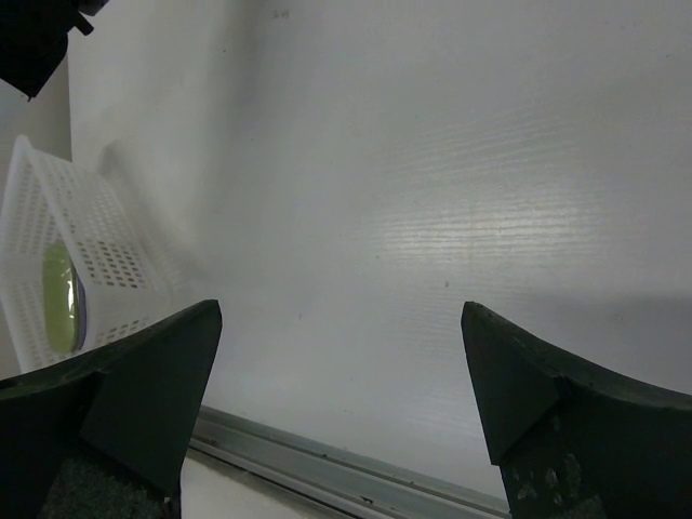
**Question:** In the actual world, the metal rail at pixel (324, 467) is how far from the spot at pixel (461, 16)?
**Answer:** Approximately 36.7 centimeters.

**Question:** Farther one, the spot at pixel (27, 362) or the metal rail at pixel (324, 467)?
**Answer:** The spot at pixel (27, 362).

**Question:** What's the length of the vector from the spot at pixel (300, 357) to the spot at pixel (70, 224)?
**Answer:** Approximately 31.8 centimeters.

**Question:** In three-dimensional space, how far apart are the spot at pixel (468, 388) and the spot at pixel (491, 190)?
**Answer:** Approximately 12.8 centimeters.

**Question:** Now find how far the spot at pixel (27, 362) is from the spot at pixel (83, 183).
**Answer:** Approximately 25.8 centimeters.

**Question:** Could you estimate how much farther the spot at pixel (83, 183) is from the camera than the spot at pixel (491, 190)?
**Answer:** Approximately 30.9 centimeters.

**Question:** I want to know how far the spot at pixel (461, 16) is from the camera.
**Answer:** Approximately 27.4 centimeters.

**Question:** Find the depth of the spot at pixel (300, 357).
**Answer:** Approximately 37.7 centimeters.

